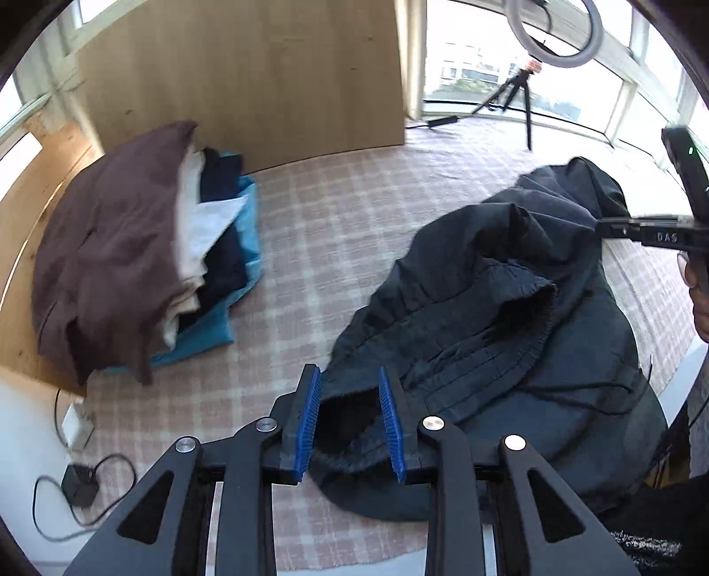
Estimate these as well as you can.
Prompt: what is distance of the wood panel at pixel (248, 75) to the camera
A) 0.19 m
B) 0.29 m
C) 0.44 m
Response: B

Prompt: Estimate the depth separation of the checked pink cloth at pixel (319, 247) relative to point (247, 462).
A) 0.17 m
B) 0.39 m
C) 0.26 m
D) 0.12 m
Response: C

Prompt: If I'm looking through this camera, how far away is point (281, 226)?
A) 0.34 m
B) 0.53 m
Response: A

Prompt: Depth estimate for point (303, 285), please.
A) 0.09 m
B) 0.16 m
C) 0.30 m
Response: C

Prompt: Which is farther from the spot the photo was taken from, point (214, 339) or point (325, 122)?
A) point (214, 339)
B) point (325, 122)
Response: B

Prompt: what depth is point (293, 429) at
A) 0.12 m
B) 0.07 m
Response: B

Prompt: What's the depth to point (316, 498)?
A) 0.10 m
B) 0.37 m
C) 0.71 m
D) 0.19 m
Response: D

